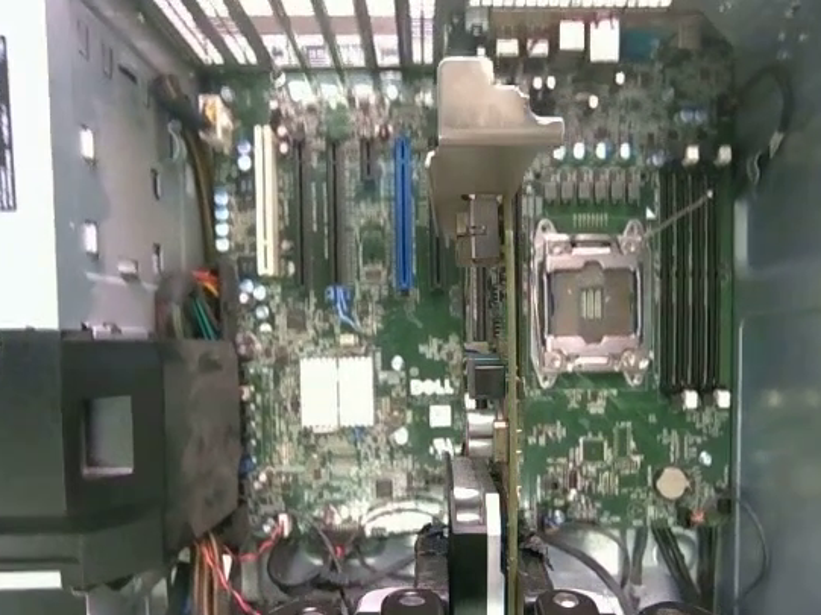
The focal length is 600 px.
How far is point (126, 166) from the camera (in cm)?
27.4
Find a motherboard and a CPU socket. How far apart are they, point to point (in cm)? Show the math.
Motherboard: pixel (371, 342), depth ≈ 36.8 cm
CPU socket: pixel (591, 277), depth ≈ 36.9 cm
Offset in the image plane ≈ 14.2 cm
Depth offset = 36.9 - 36.8 = 0.1 cm
Total distance = √(offset in the image plane² + depth offset²) = √(14.2² + 0.1²) = 14.2 cm
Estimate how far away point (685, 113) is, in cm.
36.6
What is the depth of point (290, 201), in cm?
36.2
